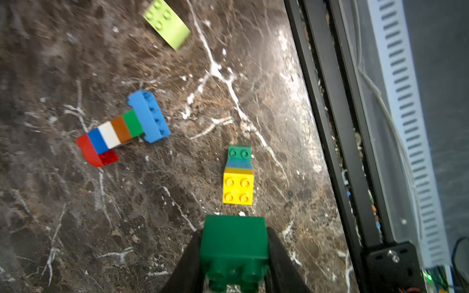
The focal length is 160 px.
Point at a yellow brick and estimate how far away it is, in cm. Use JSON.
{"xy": [238, 187], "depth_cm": 17.6}
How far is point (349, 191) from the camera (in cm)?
25.1
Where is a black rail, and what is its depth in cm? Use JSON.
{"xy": [337, 151], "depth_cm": 24.2}
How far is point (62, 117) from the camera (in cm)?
25.9
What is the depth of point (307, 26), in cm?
21.9
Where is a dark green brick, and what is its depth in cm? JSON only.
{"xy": [234, 243], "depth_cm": 7.7}
